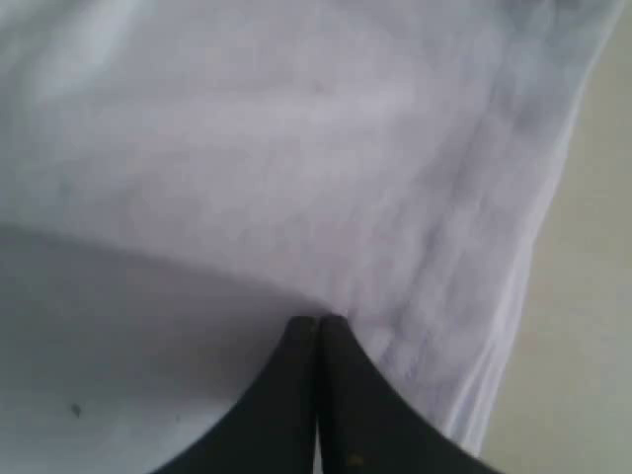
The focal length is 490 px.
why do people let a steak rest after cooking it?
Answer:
resting helps the meat hold onto its juices when you cut it.
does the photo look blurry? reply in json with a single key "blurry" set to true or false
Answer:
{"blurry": true}
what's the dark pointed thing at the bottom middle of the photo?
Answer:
probably the gripper's tip
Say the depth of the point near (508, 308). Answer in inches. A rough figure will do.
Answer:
5 inches
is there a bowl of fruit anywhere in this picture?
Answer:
no, there's no bowl of fruit in the picture.
